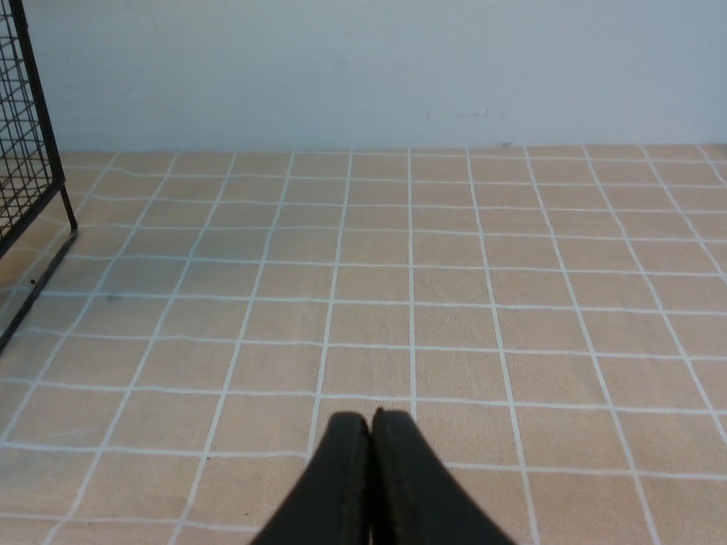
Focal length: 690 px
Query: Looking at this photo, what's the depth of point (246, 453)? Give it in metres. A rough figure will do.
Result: 0.31 metres.
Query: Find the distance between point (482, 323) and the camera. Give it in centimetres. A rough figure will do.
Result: 39 centimetres.
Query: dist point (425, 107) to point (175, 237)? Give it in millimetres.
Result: 228 millimetres.
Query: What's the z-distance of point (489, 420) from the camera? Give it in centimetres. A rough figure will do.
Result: 33 centimetres.
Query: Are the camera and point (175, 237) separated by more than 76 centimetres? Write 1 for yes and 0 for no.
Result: 0
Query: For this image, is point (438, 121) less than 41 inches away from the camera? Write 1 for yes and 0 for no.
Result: 1
